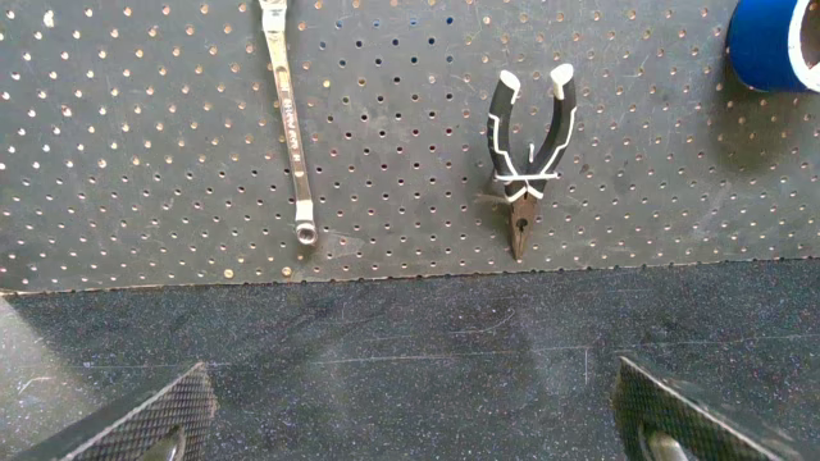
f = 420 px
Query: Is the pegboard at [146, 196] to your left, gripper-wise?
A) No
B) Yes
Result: B
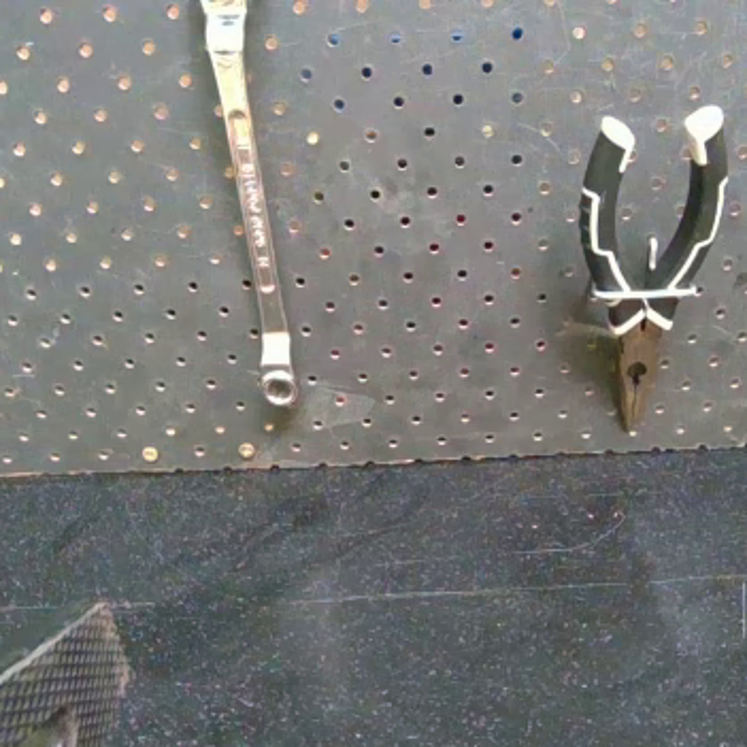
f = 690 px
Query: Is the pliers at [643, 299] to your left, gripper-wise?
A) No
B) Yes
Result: A
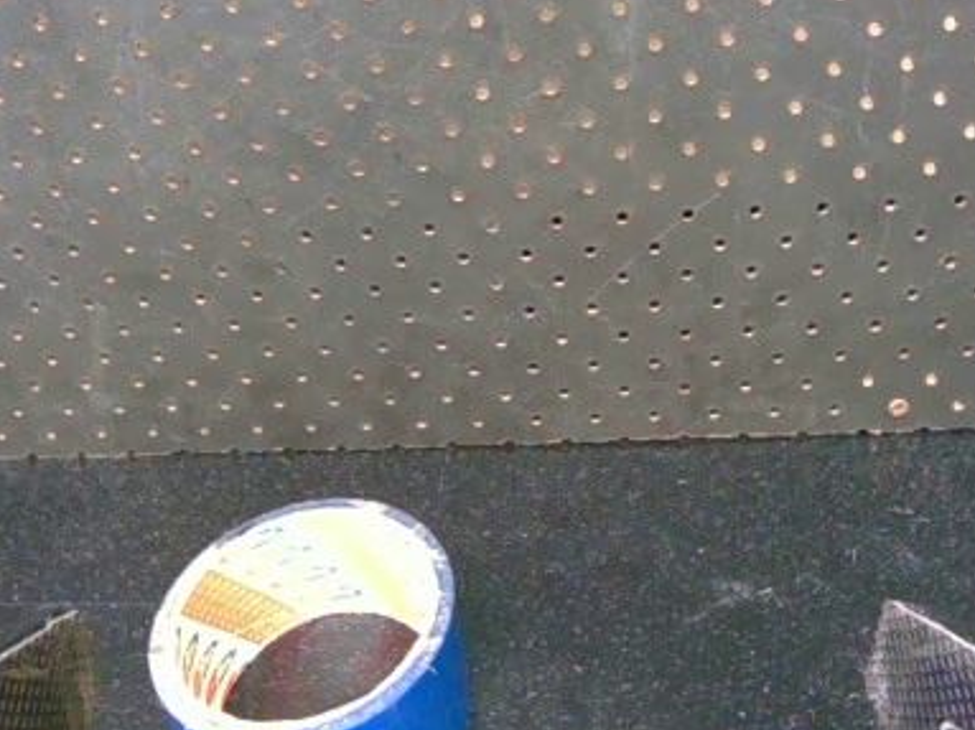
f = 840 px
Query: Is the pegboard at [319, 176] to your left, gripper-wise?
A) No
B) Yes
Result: B
